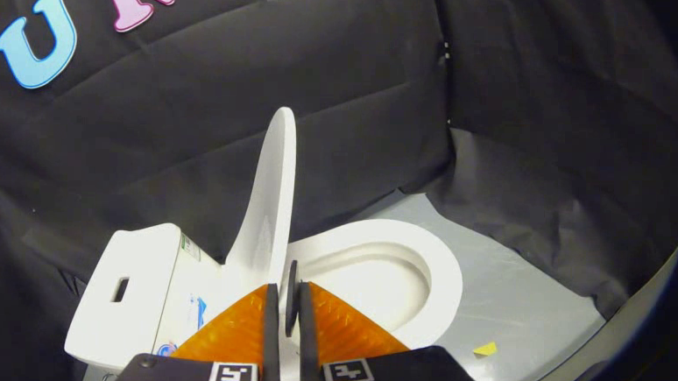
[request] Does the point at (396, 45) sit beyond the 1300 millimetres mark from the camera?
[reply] no
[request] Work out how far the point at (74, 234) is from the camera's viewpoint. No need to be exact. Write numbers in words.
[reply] seven hundred ninety-seven millimetres
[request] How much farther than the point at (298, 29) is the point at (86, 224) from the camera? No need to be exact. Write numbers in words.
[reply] one hundred forty-five millimetres
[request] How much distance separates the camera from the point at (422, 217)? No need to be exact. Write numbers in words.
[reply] one thousand one hundred twenty-nine millimetres
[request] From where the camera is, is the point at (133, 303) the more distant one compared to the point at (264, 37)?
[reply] no
